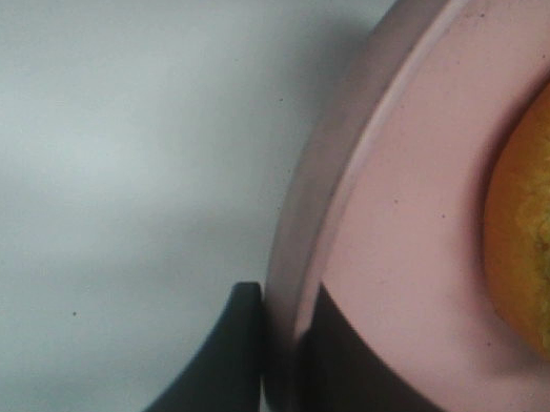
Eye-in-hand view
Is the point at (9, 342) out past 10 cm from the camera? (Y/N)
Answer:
Y
